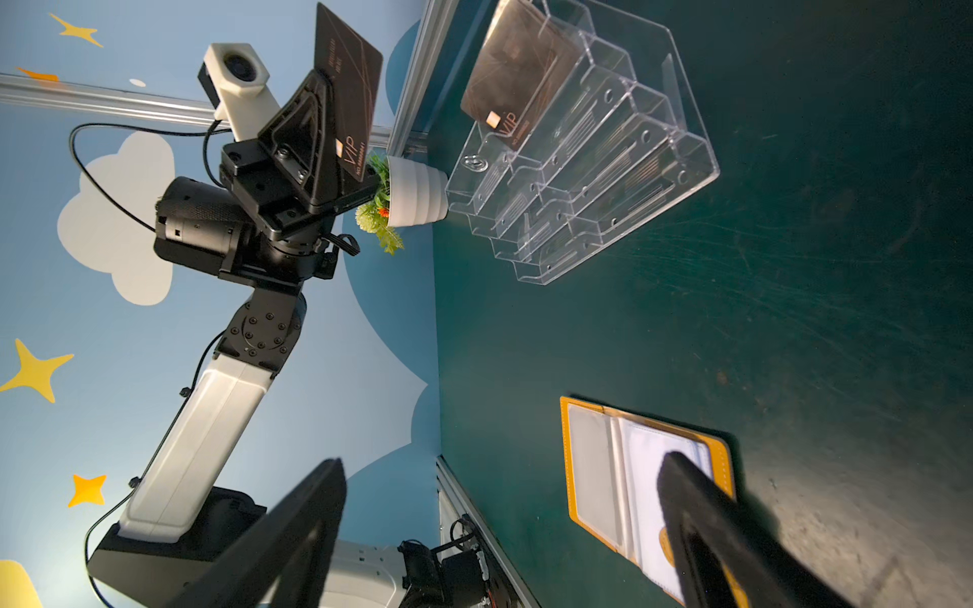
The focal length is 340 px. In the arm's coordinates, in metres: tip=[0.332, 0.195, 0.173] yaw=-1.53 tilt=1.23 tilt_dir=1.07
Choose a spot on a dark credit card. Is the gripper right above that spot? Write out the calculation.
Dark credit card: at (528, 55)
Where the gripper would land: (810, 397)
Gap right in the picture ≈ -0.092 m
Gap up in the picture ≈ 0.184 m
Picture right, in the arm's axes = (cos(yaw), sin(yaw)) = (cos(-1.53), sin(-1.53)) = (0.041, -0.999)
Picture up, in the arm's axes = (-sin(yaw), cos(yaw)) = (0.999, 0.041)
Move = gap right * picture right + gap up * picture up = -0.092 * (0.041, -0.999) + 0.184 * (0.999, 0.041) = (0.180, 0.099) m
Goal = tip + move = (0.332, 0.195) + (0.180, 0.099) = (0.512, 0.294) m
Length of the move = sqrt(0.180^2 + 0.099^2) = 0.205 m
Lined up (within 0.02 m)? 0.205 >= 0.02, so no
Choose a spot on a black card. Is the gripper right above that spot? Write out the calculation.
Black card: at (346, 58)
Where the gripper would land: (810, 397)
Gap right in the picture ≈ -0.131 m
Gap up in the picture ≈ 0.179 m
Picture right, in the arm's axes = (cos(yaw), sin(yaw)) = (cos(-1.53), sin(-1.53)) = (0.041, -0.999)
Picture up, in the arm's axes = (-sin(yaw), cos(yaw)) = (0.999, 0.041)
Move = gap right * picture right + gap up * picture up = -0.131 * (0.041, -0.999) + 0.179 * (0.999, 0.041) = (0.173, 0.138) m
Goal = tip + move = (0.332, 0.195) + (0.173, 0.138) = (0.505, 0.333) m
Length of the move = sqrt(0.173^2 + 0.138^2) = 0.221 m
Lined up (within 0.02 m)? 0.221 >= 0.02, so no
